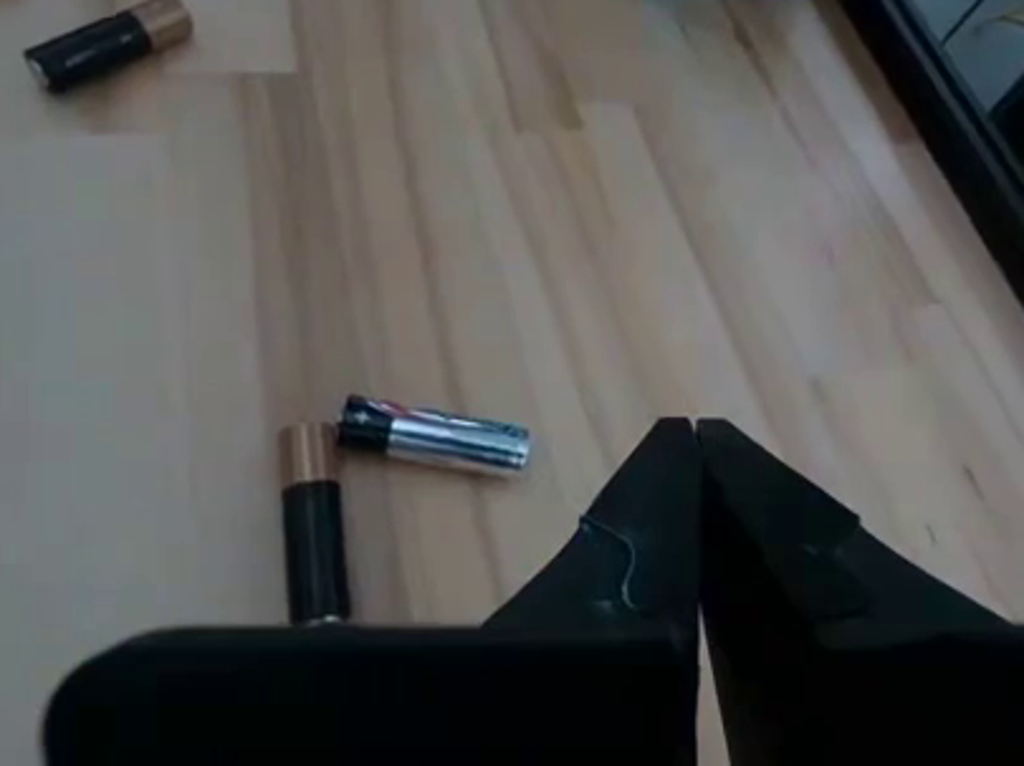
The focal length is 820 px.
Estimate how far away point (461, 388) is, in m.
0.232
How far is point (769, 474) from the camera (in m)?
0.086
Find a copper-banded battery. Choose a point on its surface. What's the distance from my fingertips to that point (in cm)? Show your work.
Where the fingertips would meet: at (689, 454), depth ≈ 10.9 cm
Copper-banded battery: at (87, 54), depth ≈ 24.3 cm
Ahead = object depth - fingertip depth = 24.3 - 10.9 = 13.4 cm
Right of the fingertips ≈ -16.7 cm
Down from the fingertips ≈ -9.6 cm
Distance = √(ahead² + right² + down²) = √(13.4² + (-16.7)² + (-9.6)²) = 23.5 cm
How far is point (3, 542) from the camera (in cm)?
18.2
